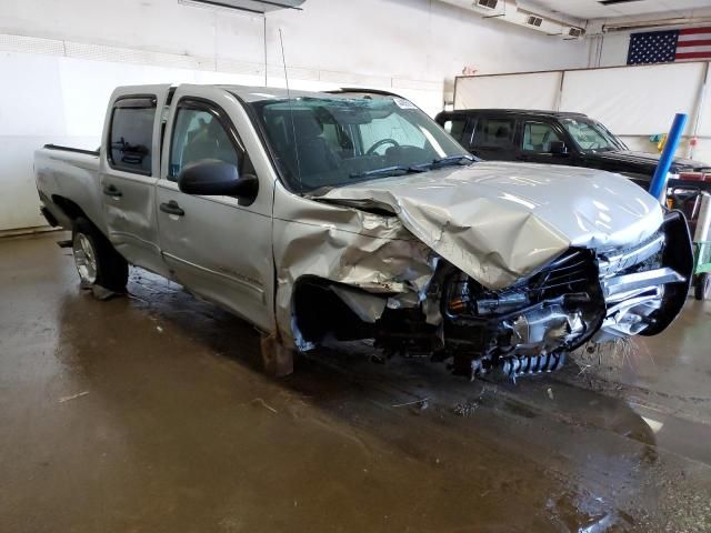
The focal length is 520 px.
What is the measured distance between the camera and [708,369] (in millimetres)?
3467

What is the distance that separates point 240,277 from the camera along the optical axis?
2979 millimetres

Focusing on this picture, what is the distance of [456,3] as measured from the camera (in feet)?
38.7

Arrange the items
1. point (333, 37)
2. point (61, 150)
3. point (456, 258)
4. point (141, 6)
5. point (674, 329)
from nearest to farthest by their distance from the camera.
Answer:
1. point (456, 258)
2. point (674, 329)
3. point (61, 150)
4. point (141, 6)
5. point (333, 37)

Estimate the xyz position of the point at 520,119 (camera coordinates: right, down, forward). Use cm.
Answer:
(241, -215, 757)

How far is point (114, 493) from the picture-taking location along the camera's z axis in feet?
7.43

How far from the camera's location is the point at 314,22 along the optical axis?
9891 millimetres

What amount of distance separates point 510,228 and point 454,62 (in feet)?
39.3

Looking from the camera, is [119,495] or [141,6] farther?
[141,6]

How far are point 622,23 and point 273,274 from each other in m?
16.1

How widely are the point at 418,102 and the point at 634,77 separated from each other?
4468 mm

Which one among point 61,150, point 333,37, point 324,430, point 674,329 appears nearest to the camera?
point 324,430

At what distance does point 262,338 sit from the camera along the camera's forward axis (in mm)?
3152

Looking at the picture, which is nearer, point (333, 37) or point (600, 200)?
point (600, 200)

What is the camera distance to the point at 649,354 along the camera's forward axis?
12.1ft

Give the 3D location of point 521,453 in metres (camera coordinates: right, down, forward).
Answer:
(0.81, 0.92, 2.54)

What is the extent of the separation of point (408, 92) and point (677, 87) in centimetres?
532

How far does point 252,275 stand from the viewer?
2895 millimetres

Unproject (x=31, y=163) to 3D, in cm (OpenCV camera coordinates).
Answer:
(-451, -143, 721)

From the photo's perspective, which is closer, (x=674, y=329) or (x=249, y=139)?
(x=249, y=139)

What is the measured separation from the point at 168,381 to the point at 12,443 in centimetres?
86

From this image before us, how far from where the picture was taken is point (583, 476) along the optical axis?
7.78 feet

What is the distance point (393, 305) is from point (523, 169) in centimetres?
120
